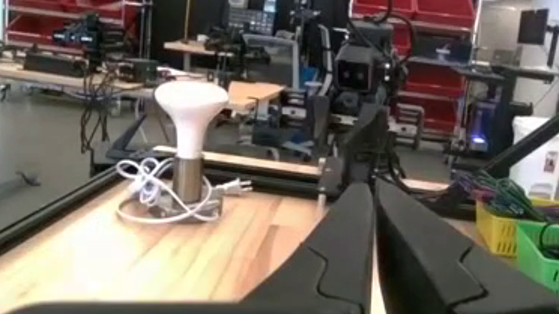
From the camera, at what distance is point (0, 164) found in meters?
3.30

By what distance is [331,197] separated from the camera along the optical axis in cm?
77.1

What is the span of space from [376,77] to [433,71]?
3.98 meters

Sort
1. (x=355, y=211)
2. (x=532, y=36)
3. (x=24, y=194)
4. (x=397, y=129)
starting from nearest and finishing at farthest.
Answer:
(x=355, y=211), (x=397, y=129), (x=24, y=194), (x=532, y=36)

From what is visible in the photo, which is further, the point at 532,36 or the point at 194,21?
the point at 194,21

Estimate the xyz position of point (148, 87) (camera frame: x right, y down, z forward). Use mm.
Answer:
(-538, -290, 2069)

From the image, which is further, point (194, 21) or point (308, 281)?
point (194, 21)

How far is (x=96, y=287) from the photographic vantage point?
49.2 cm

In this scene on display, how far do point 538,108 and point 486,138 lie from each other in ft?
1.65

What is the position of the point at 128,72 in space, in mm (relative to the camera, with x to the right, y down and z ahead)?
(-638, -363, 2135)

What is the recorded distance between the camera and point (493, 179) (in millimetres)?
662

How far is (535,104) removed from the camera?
383.6 cm

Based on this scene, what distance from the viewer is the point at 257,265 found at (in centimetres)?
56.1

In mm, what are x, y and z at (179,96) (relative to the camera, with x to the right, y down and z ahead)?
(-124, -77, 627)

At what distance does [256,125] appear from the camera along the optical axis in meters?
2.16

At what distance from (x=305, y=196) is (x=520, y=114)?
3629 mm

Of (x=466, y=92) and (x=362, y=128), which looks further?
(x=466, y=92)

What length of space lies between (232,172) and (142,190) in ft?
0.67

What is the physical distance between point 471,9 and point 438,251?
4.69 meters

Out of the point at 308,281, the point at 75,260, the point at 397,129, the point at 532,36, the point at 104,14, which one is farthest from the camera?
the point at 104,14

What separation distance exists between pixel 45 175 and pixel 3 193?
312 millimetres

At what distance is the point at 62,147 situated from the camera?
3750 mm

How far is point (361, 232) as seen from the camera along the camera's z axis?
0.262ft
